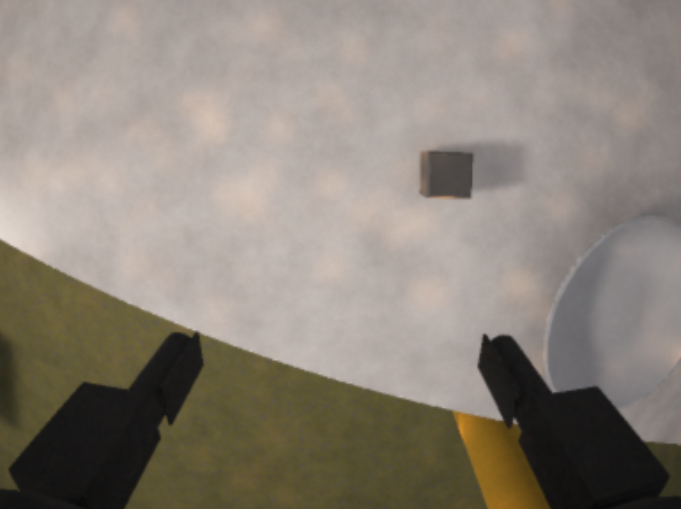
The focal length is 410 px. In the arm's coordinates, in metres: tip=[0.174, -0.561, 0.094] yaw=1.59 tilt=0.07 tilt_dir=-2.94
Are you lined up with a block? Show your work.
Block: pixel (446, 175)
Where the gripper would land: (344, 257)
Gap right in the image ≈ 0.058 m
Gap up in the image ≈ 0.055 m
Image right, in the arm's axes = (cos(yaw), sin(yaw)) = (cos(1.59), sin(1.59)) = (-0.019, 1.000)
Image up, in the arm's axes = (-sin(yaw), cos(yaw)) = (-1.000, -0.019)
Move = gap right * image right + gap up * image up = 0.058 * (-0.019, 1.000) + 0.055 * (-1.000, -0.019) = (-0.056, 0.057) m
Target = tip + move = (0.174, -0.561) + (-0.056, 0.057) = (0.118, -0.504) m
Distance to move = sqrt((-0.056)^2 + 0.057^2) = 0.080 m
Lined up (within 0.02 m)? 0.080 >= 0.02, so no
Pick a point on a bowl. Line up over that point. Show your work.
Bowl: pixel (627, 311)
Where the gripper would land: (344, 257)
Gap right in the image ≈ 0.223 m
Gap up in the image ≈ -0.045 m
Image right, in the arm's axes = (cos(yaw), sin(yaw)) = (cos(1.59), sin(1.59)) = (-0.019, 1.000)
Image up, in the arm's axes = (-sin(yaw), cos(yaw)) = (-1.000, -0.019)
Move = gap right * image right + gap up * image up = 0.223 * (-0.019, 1.000) + (-0.045) * (-1.000, -0.019) = (0.041, 0.224) m
Target = tip + move = (0.174, -0.561) + (0.041, 0.224) = (0.215, -0.337) m
Distance to move = sqrt(0.041^2 + 0.224^2) = 0.228 m
Already lined up (within 0.02 m)? 0.228 >= 0.02, so no
